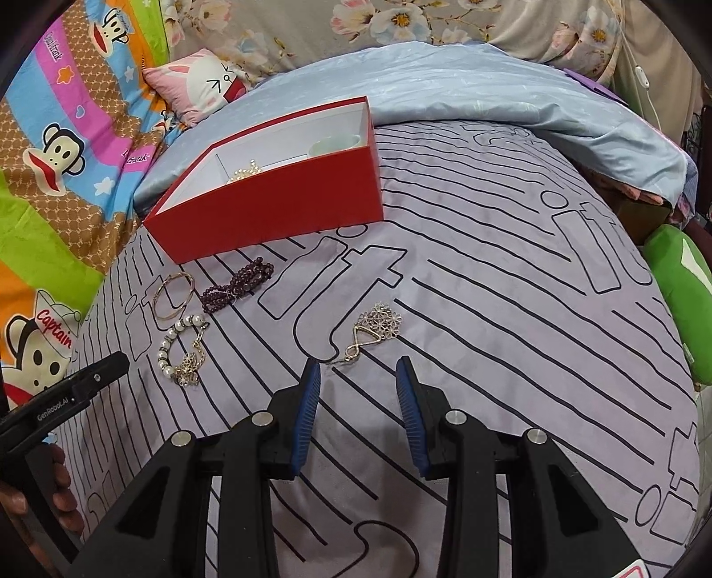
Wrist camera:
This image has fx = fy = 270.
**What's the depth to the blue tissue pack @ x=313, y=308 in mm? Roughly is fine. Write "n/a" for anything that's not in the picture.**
n/a

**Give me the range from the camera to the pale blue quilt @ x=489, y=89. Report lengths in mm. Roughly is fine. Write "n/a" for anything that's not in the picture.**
about 329 millimetres

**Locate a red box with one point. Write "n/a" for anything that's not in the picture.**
x=285, y=205

